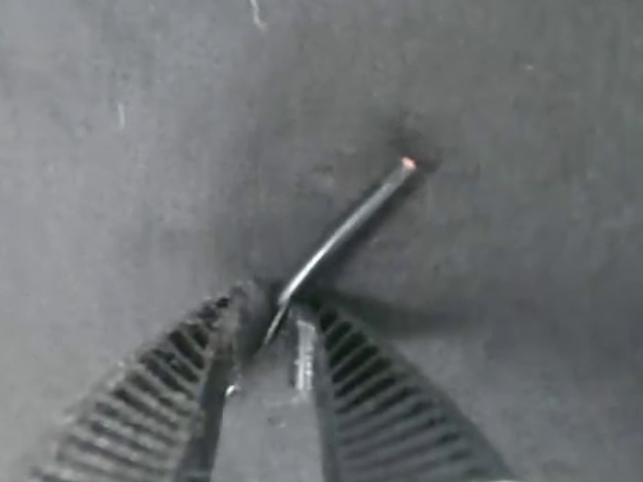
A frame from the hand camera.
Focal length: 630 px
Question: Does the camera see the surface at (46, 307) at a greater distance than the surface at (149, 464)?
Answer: yes

